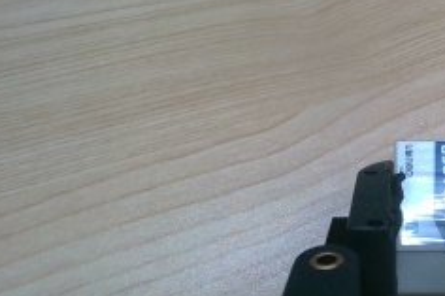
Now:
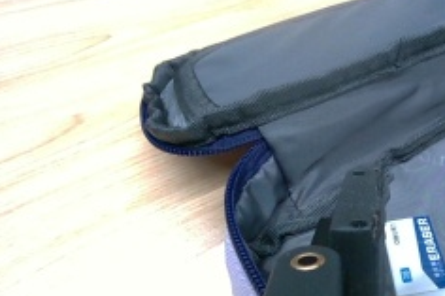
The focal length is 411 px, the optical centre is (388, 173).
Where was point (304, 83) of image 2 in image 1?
out of view
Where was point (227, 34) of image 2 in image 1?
out of view
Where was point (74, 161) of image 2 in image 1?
out of view
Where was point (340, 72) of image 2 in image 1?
out of view
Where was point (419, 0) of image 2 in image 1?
out of view
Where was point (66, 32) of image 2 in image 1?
out of view
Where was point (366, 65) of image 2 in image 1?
out of view
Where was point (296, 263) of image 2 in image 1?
on the gripper
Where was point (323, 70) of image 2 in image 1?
out of view
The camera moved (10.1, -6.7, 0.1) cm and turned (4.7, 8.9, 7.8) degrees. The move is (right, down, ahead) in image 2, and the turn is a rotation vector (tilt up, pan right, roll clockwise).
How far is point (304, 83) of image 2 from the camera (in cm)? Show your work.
Match in image 1: out of view, so can't triangulate
Estimated depth: about 15.3 cm
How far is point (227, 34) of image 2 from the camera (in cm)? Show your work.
Match in image 1: out of view, so can't triangulate
Estimated depth: about 24.0 cm
